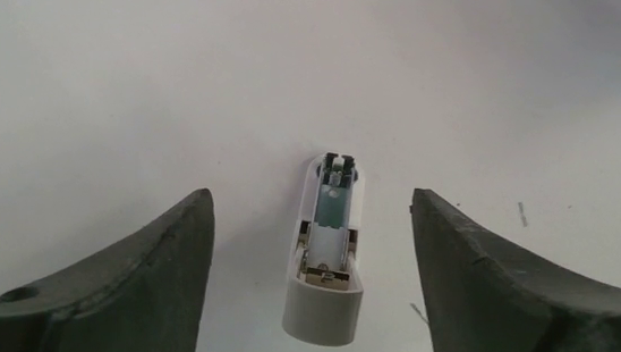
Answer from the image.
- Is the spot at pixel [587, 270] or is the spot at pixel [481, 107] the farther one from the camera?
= spot at pixel [481, 107]
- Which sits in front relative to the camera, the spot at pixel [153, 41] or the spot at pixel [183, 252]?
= spot at pixel [183, 252]
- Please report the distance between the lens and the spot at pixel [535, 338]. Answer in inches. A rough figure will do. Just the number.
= 3
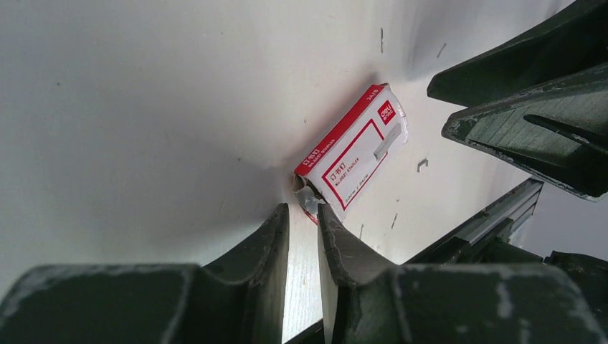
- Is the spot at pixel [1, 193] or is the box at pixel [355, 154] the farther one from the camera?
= box at pixel [355, 154]
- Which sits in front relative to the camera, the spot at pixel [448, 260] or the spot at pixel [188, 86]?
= spot at pixel [188, 86]
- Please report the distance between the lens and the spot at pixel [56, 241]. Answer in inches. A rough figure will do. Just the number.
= 4
